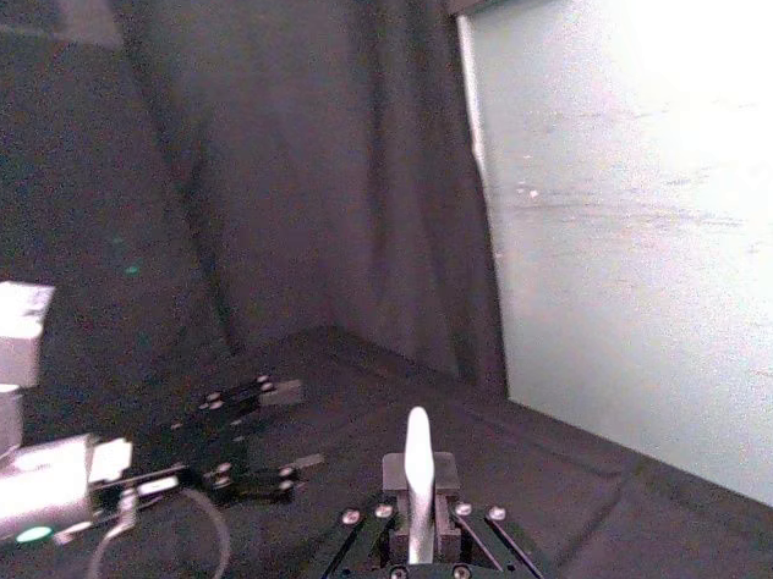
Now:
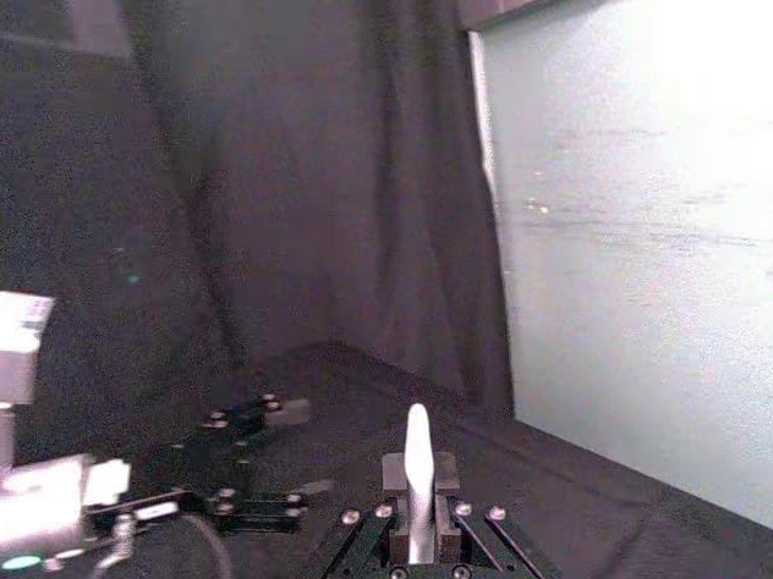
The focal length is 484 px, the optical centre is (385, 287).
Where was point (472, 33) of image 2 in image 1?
[461, 17]
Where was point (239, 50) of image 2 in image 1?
[228, 39]
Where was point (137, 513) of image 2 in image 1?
[140, 488]
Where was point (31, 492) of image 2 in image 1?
[39, 470]
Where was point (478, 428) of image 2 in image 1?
[468, 406]
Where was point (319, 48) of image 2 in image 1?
[308, 35]
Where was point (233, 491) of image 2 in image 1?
[228, 467]
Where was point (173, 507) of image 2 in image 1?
[173, 482]
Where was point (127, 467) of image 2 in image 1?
[129, 445]
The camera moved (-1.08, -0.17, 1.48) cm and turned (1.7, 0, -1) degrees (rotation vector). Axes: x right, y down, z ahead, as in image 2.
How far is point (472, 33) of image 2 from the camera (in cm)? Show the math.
Same point in image 1: (461, 17)
Lens distortion: small
With the camera's turn undone = (461, 17) rotated by (-1.7, 0, 1) degrees = (464, 37)
Disparity in x = 464 − 472 = -8 px, too small to triangulate
Depth ≈ 76.8 cm
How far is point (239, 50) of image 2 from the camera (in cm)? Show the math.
Same point in image 1: (228, 39)
Lens distortion: small
With the camera's turn undone = (228, 39) rotated by (-1.7, 0, 1) degrees = (234, 54)
Disparity in x = 234 − 239 = -5 px, too small to triangulate
Depth ≈ 68.6 cm
